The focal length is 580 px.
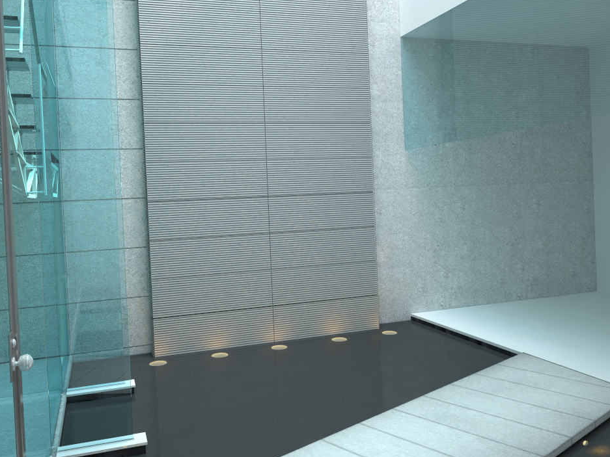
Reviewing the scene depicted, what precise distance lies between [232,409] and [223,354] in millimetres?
1219

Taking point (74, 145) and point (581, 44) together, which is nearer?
point (74, 145)

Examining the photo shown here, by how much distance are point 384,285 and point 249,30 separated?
2612 millimetres

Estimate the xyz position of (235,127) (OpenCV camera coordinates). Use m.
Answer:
(-0.57, -0.84, 4.74)

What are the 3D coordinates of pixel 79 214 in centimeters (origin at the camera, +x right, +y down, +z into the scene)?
(-109, -7, 277)

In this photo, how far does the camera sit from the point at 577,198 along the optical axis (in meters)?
6.24

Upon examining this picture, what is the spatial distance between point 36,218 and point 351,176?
3.03 metres

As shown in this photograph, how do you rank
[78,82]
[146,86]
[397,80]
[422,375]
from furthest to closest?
[397,80], [146,86], [422,375], [78,82]

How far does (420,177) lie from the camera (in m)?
5.57

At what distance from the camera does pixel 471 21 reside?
444 centimetres

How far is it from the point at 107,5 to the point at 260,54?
2.13 metres

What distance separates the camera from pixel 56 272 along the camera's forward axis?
2744 millimetres

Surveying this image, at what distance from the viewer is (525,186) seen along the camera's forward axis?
600cm

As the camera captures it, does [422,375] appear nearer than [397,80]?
Yes

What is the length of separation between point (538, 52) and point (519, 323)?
7.70ft

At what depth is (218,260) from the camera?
475cm

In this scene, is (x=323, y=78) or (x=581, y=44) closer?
(x=581, y=44)

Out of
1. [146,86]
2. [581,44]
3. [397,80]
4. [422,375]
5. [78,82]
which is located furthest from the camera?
[397,80]

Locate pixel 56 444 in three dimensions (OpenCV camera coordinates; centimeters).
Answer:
(-119, 104, 278)

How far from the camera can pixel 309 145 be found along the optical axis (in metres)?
4.97

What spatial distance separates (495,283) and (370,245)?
5.13 feet

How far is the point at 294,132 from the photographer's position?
4.93 meters

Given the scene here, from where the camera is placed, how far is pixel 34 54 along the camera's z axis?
267cm
